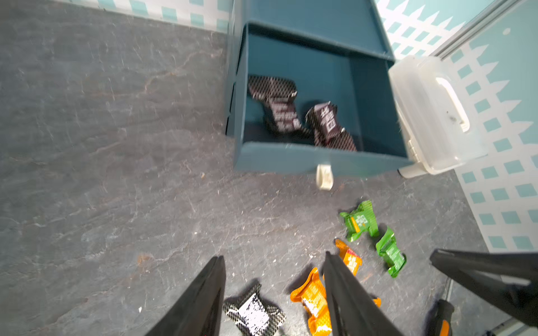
Prompt: How far must the jaws travel forward to reach the level of the drawer at pixel x=335, y=74?
Response: 25.3 cm.

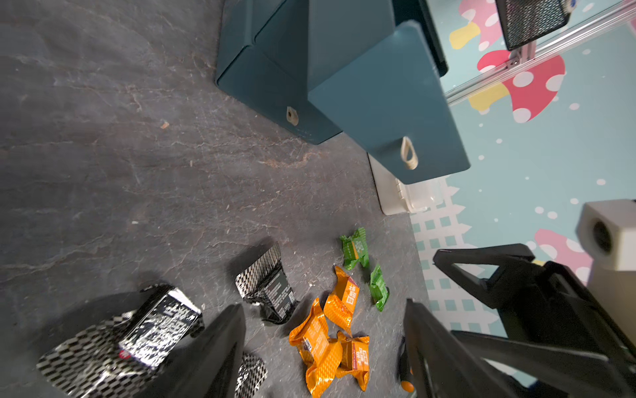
Prompt: How far must the jaws travel forward to reach the level of the black-silver cookie packet at pixel x=263, y=286?
Response: 10.3 cm.

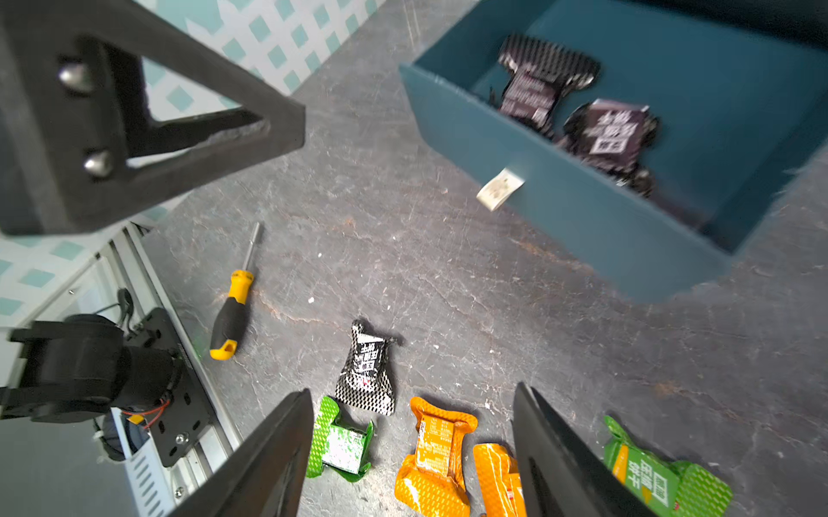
Prompt: How far must the jaws travel forward to reach the level of the drawer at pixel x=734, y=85?
Response: 14.5 cm.

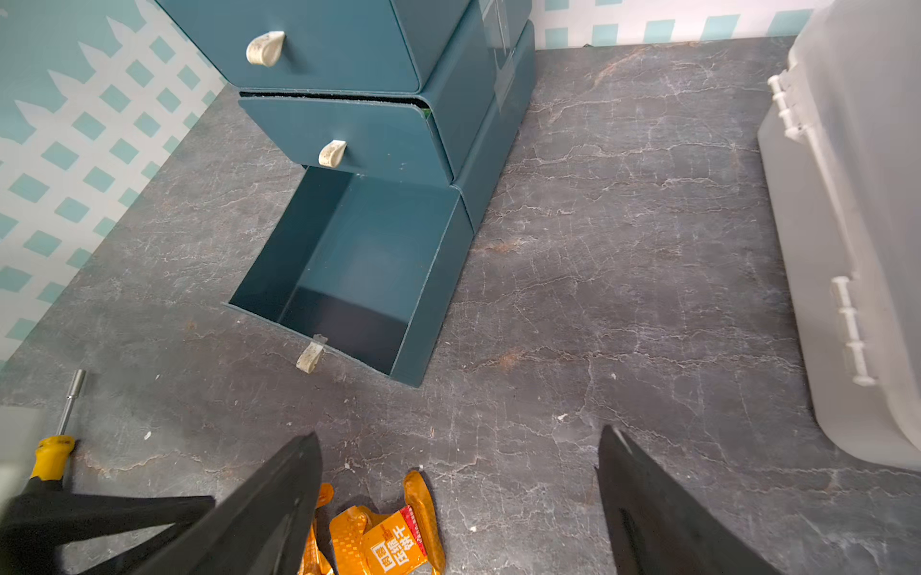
Prompt: How far must the jaws travel forward to reach the level of the ajar drawer at pixel x=388, y=132?
Response: 19.0 cm.

